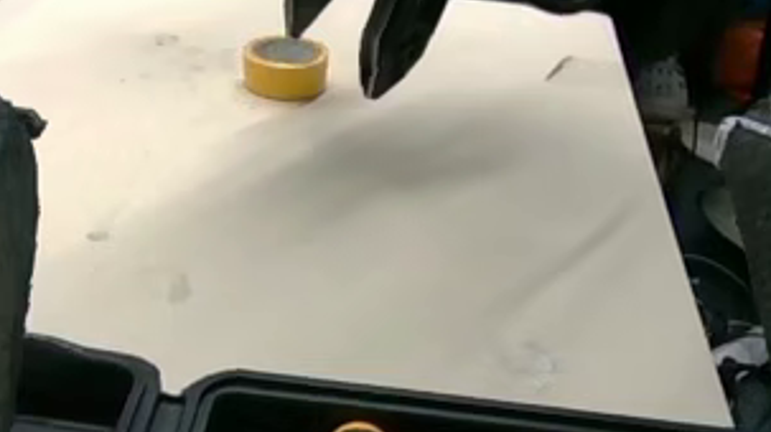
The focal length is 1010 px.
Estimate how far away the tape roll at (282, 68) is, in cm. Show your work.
True size ≈ 4.5 cm
Edge pixels: (243, 68), (326, 68)
Apparent size = 326 - 243 = 83 px
Depth = focal length * true size / apparent size = 1010 * 4.5 / 83 = 54.8 cm
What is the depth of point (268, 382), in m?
0.291
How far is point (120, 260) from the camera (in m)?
0.414
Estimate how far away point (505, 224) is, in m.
0.462
